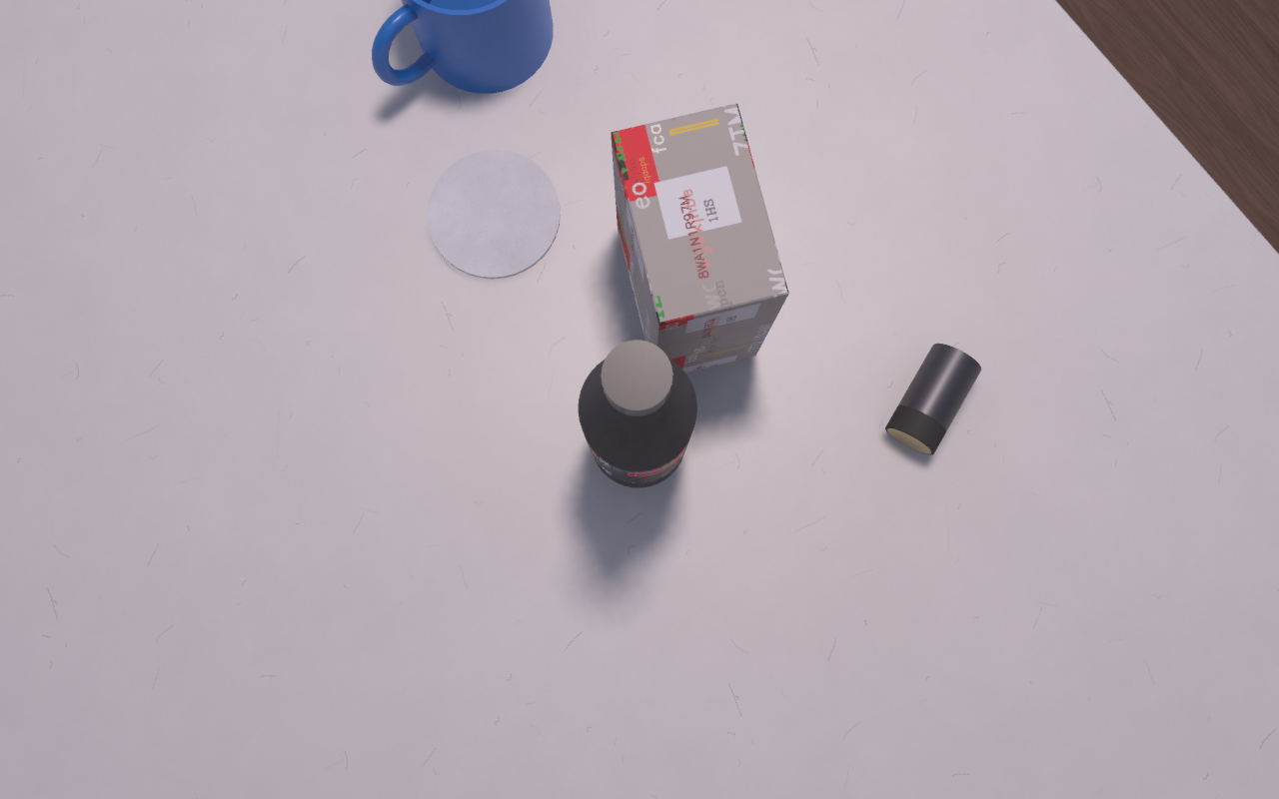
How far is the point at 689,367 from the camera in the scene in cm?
67.5

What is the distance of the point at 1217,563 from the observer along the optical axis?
0.674 metres

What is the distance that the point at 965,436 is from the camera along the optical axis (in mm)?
686

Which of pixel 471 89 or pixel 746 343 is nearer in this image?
pixel 746 343

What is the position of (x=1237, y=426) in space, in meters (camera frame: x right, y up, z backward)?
(0.375, -0.017, -0.687)

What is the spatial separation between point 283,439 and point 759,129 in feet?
1.197

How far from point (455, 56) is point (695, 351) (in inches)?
9.37

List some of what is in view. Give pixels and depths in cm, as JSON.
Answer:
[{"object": "box", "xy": [696, 237], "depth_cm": 54.1}, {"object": "coaster", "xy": [494, 214], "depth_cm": 70.5}]

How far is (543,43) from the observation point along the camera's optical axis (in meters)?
0.705

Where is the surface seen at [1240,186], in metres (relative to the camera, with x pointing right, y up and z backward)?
(0.734, 0.261, -1.339)

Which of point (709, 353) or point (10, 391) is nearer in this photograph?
point (709, 353)

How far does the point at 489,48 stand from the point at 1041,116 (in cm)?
36.0

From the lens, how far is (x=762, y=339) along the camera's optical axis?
2.106ft

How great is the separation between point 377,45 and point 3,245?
0.286m

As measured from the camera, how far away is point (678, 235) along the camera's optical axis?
0.541m

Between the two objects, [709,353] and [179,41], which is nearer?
[709,353]

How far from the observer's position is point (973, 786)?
654 millimetres

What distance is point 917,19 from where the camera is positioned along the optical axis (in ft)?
2.394
